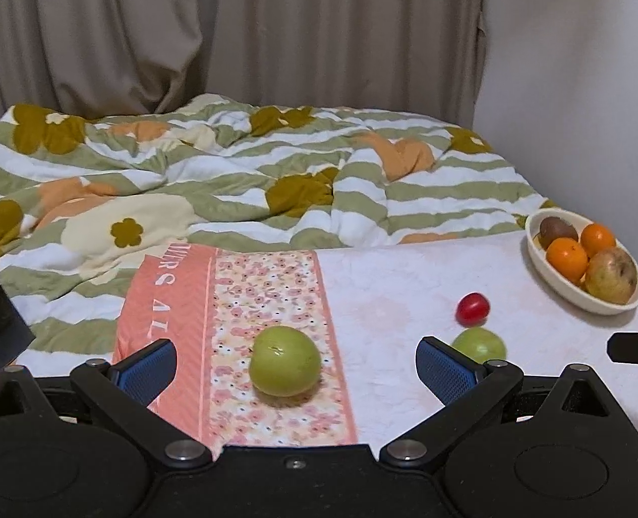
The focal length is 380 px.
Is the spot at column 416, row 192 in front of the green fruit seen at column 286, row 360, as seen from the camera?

no

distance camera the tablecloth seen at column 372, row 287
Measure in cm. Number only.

38.2

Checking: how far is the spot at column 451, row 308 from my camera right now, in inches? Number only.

14.5

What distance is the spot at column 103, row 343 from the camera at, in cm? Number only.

50.1

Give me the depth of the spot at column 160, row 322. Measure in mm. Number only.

315

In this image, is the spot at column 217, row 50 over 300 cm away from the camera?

no

